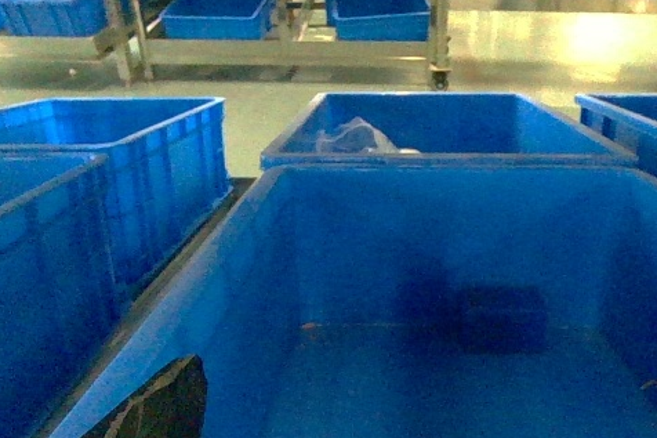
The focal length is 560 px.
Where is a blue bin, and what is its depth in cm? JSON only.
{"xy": [503, 130], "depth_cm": 93.1}
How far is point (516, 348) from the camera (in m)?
0.484
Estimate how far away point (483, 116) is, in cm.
92.8
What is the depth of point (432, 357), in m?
0.485
